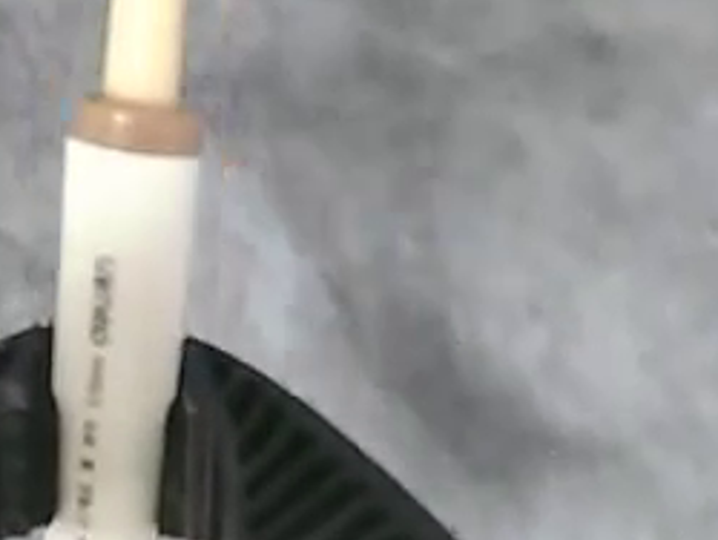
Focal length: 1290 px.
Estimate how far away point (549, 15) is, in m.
0.158
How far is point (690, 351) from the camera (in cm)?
18.0
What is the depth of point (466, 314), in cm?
17.8
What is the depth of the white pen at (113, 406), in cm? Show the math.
Physical size ≈ 1.1 cm
Endpoints: (56, 403), (168, 410)
Size in pixels = √((168 - 56)² + (410 - 403)²) = 112 px
Distance = focal length × physical size / size in pixels = 1290 × 1.1 / 112 = 12.7 cm
